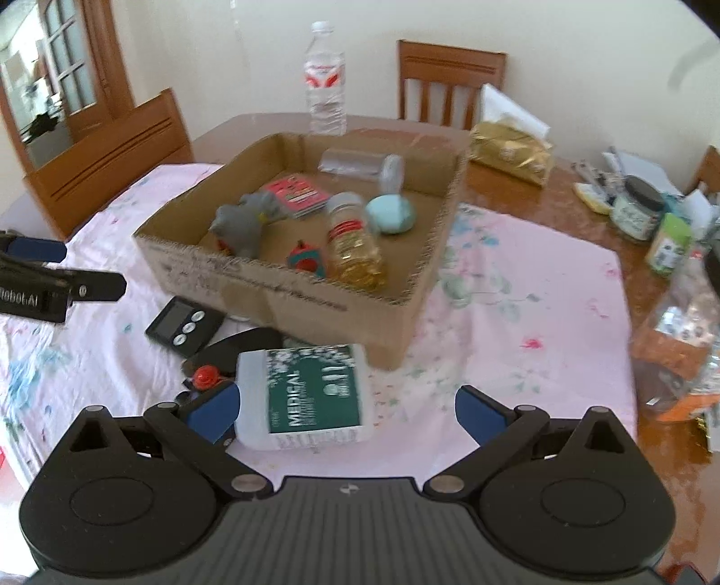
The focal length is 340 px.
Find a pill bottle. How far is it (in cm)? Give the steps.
Position in the image: (356, 243)
Edge pixels: (328, 243), (376, 240)
Apparent size = √((376 - 328)² + (243 - 240)²) = 48 px
Physical size ≈ 3.8 cm
Depth = focal length × physical size / apparent size = 340 × 3.8 / 48 = 26.9 cm
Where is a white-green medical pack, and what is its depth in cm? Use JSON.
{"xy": [311, 396], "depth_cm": 19.2}
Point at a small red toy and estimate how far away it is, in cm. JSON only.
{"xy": [308, 261], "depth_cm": 23.8}
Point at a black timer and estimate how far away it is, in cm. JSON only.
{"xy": [185, 326], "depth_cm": 27.3}
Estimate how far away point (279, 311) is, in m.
0.239
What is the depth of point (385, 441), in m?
0.211
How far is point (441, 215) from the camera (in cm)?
24.2
